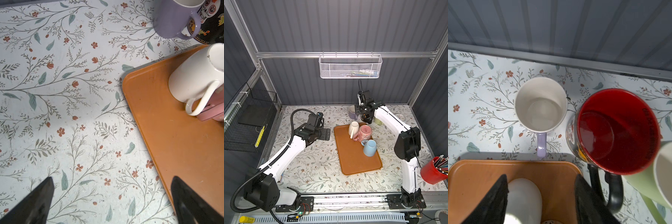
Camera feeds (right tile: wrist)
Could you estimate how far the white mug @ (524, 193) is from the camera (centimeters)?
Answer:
17.8
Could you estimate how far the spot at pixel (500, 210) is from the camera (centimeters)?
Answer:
7.5
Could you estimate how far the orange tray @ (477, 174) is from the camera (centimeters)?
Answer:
23.4
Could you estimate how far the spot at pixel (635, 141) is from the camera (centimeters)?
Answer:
20.4
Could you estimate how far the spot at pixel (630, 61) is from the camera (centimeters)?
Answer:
34.2
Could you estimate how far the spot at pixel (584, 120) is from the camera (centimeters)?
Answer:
28.2
